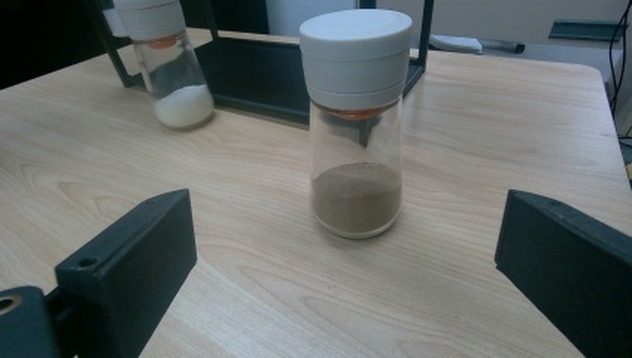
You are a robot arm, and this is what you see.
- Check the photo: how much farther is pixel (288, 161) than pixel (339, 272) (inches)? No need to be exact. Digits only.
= 4
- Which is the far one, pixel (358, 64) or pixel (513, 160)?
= pixel (513, 160)
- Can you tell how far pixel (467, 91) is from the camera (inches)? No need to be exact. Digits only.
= 16
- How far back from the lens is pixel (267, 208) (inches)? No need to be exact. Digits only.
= 11
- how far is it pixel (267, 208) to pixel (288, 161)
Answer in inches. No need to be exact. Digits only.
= 3
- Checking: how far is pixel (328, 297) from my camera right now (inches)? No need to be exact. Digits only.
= 8
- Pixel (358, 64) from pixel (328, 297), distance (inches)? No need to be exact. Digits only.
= 6
